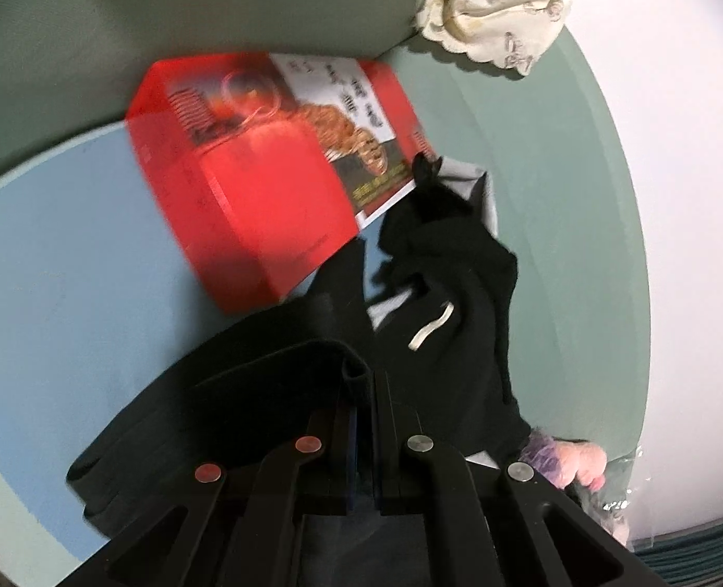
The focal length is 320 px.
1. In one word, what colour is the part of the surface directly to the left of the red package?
Blue
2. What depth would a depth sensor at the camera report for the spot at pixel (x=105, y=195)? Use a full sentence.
The depth of the spot at pixel (x=105, y=195) is 14.9 centimeters.
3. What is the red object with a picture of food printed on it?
It is a food package, apparently a box.
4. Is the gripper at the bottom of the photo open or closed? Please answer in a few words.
It appears closed.
